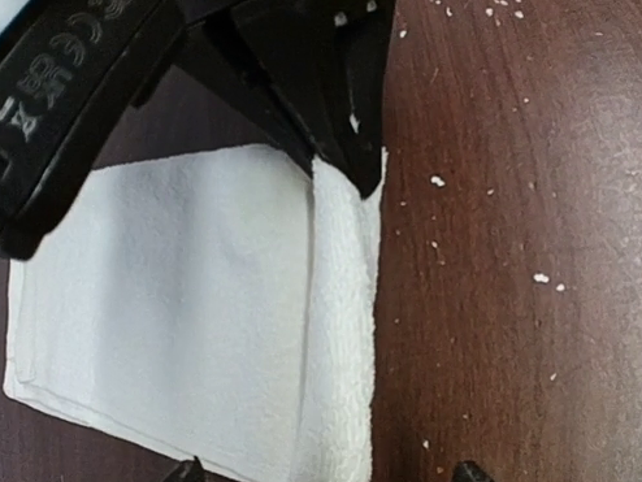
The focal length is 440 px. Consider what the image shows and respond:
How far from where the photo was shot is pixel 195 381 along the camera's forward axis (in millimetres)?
166

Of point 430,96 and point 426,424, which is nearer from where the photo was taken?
point 426,424

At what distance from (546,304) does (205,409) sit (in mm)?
132

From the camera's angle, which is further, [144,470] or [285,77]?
[144,470]

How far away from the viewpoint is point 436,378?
5.28 inches

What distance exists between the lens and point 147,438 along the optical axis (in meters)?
0.17

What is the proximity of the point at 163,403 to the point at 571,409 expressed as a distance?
0.517ft

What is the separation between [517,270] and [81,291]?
207 mm

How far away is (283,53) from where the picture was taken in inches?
4.04

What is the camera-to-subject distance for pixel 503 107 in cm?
15.2

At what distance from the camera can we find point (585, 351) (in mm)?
118

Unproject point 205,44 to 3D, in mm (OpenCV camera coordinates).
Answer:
(-31, -53, 107)

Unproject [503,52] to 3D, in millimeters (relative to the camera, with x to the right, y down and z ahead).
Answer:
(75, -78, 158)

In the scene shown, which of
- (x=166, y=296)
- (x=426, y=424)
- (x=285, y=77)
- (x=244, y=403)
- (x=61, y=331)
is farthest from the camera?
(x=61, y=331)

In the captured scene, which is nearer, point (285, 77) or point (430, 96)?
point (285, 77)

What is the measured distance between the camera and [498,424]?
0.12 m

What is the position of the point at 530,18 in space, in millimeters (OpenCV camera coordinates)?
(90, -97, 158)

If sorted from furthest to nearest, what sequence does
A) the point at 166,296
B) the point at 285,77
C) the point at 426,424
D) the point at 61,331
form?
the point at 61,331 → the point at 166,296 → the point at 426,424 → the point at 285,77

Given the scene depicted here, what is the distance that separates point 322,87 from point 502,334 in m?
0.09

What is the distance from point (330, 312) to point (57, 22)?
0.326 feet

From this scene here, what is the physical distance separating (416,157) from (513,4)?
0.09 metres

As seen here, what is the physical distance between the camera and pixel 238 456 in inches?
5.93

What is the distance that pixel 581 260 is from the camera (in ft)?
0.41
